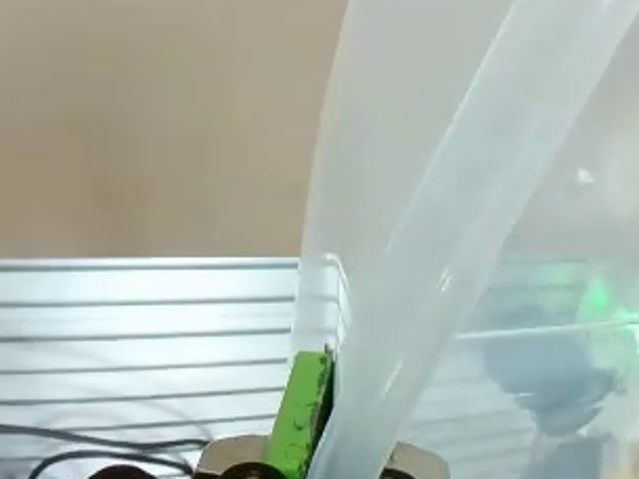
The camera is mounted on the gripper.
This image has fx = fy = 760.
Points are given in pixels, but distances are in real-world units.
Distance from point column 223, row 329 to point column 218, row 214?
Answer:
Approx. 22.6 centimetres
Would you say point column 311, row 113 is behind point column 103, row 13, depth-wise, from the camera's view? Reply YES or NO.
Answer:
YES
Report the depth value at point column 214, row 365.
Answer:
Approx. 60.5 centimetres
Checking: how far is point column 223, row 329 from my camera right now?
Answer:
Approx. 59.2 centimetres
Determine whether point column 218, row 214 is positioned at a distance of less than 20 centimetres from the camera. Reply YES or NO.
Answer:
NO
